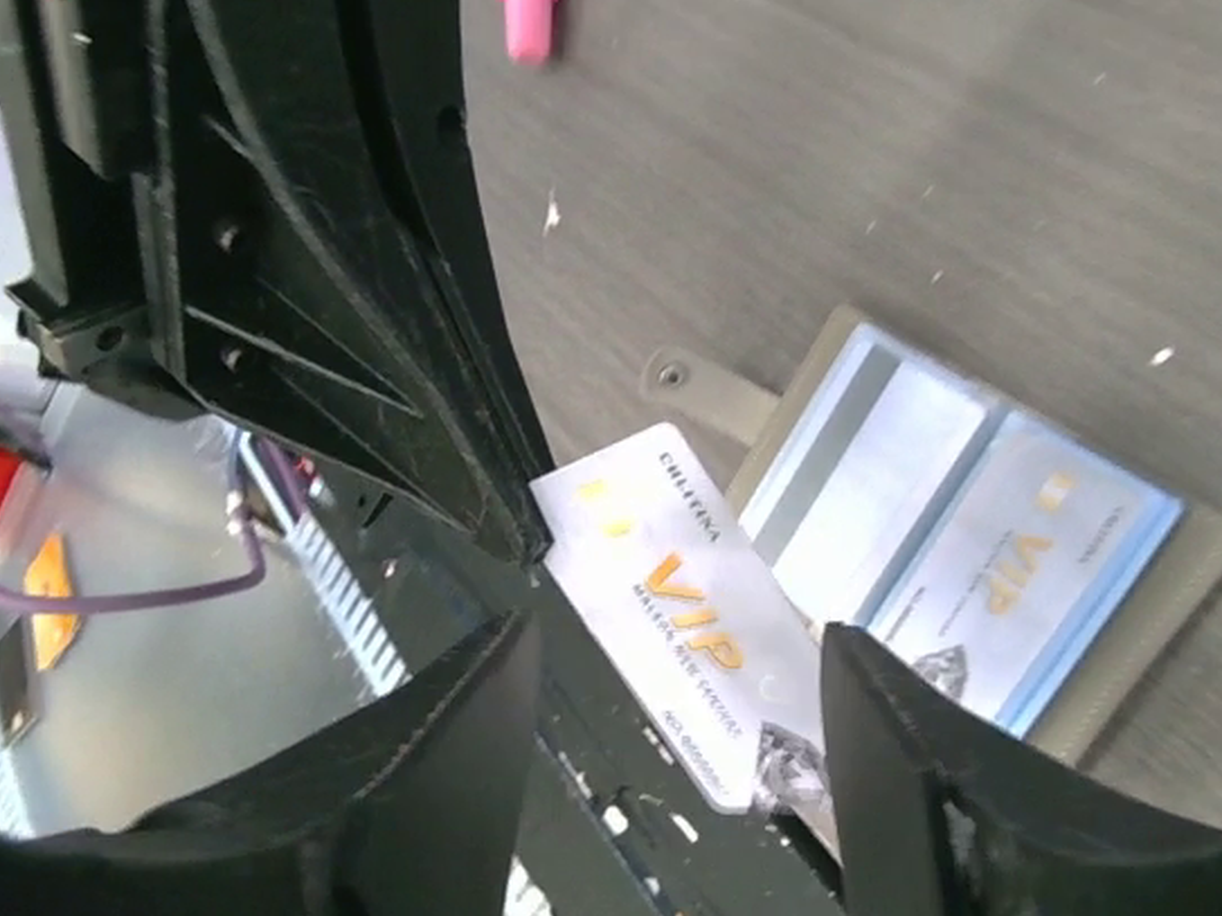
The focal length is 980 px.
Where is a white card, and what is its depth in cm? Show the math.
Position in the image: (667, 581)
Opposite edges: (585, 459), (764, 723)
Span in pixels = √((764 - 585)² + (723 - 459)²) = 319 px
Actual span ≈ 6.2 cm
Distance = focal length · actual span / span in pixels = 980 · 6.2 / 319 = 19.0 cm
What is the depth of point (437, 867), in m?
0.09
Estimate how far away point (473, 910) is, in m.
0.11
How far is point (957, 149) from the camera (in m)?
0.34
